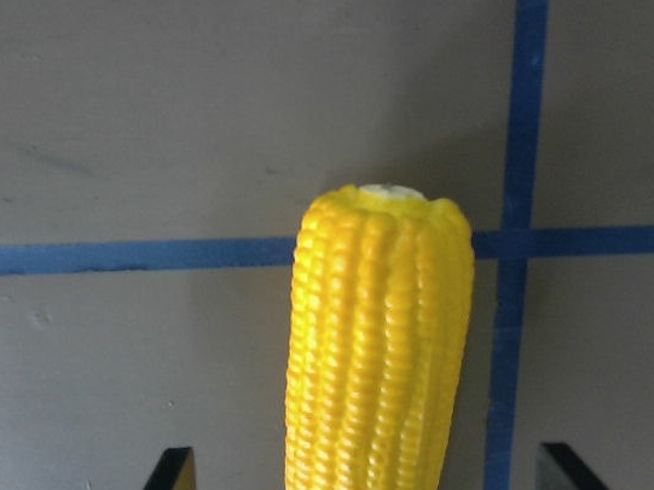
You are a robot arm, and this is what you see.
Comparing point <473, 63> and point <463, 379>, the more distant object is point <463, 379>.
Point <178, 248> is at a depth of 18.0 cm.
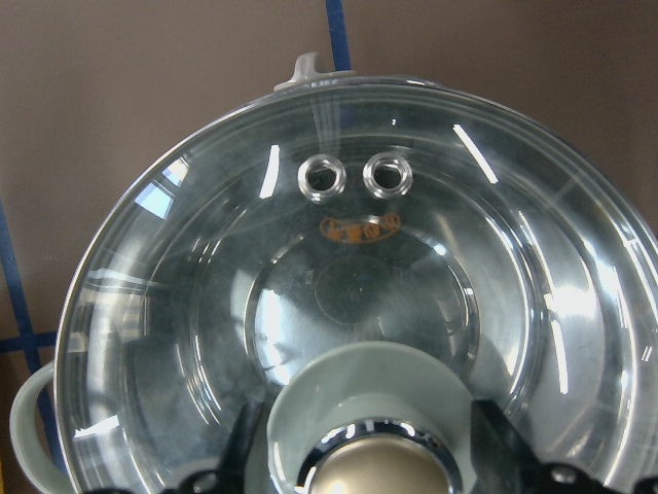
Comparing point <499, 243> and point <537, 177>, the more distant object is point <499, 243>.
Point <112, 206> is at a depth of 30.8 cm.
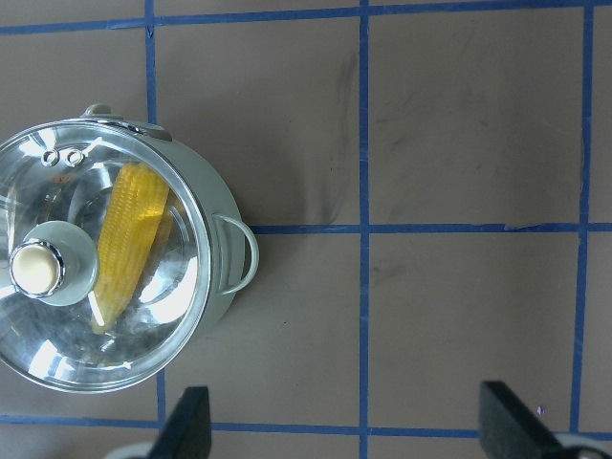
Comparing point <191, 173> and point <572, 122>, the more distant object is point <572, 122>.
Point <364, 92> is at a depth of 48.6 cm.
